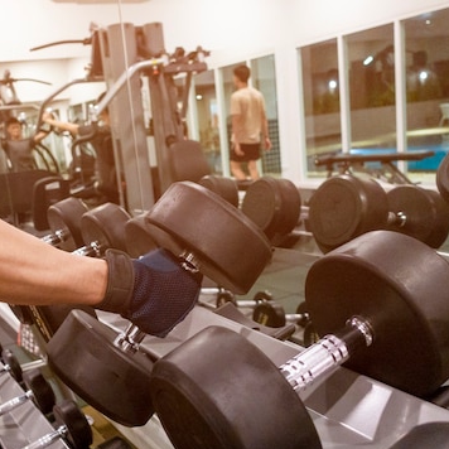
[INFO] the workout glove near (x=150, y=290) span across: 3.7 in
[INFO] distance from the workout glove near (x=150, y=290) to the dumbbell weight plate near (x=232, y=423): 7.0 in
